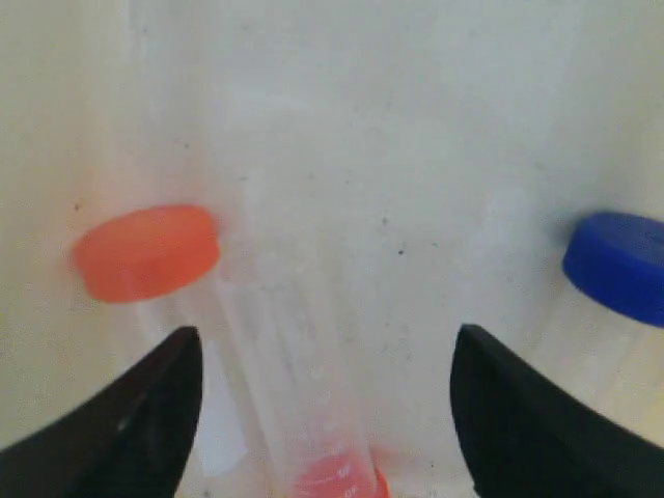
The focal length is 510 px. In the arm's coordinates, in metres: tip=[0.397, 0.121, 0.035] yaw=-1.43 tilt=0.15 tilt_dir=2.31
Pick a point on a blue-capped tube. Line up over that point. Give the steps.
Blue-capped tube: at (617, 265)
Spot straight below the gripper: (340, 292)
Gap right in the image: about 0.062 m
Gap up in the image: about 0.027 m
Image right, in the arm's axes = (cos(yaw), sin(yaw)) = (cos(-1.43), sin(-1.43)) = (0.140, -0.990)
Image up, in the arm's axes = (-sin(yaw), cos(yaw)) = (0.990, 0.140)
Move = gap right * image right + gap up * image up = 0.062 * (0.140, -0.990) + 0.027 * (0.990, 0.140) = (0.035, -0.058) m
Target = tip + move = (0.397, 0.121) + (0.035, -0.058) = (0.432, 0.063) m
Distance to move = sqrt(0.035^2 + (-0.058)^2) = 0.068 m
Lined up before the move (within 0.02 m)? 0.068 >= 0.02, so no
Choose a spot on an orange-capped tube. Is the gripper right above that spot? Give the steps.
Orange-capped tube: at (148, 252)
Spot straight below the gripper: (340, 292)
Gap right in the image: about -0.047 m
Gap up in the image: about 0.020 m
Image right, in the arm's axes = (cos(yaw), sin(yaw)) = (cos(-1.43), sin(-1.43)) = (0.140, -0.990)
Image up, in the arm's axes = (-sin(yaw), cos(yaw)) = (0.990, 0.140)
Move = gap right * image right + gap up * image up = -0.047 * (0.140, -0.990) + 0.020 * (0.990, 0.140) = (0.013, 0.049) m
Target = tip + move = (0.397, 0.121) + (0.013, 0.049) = (0.410, 0.170) m
Distance to move = sqrt(0.013^2 + 0.049^2) = 0.051 m
Lined up (within 0.02 m)? 0.051 >= 0.02, so no
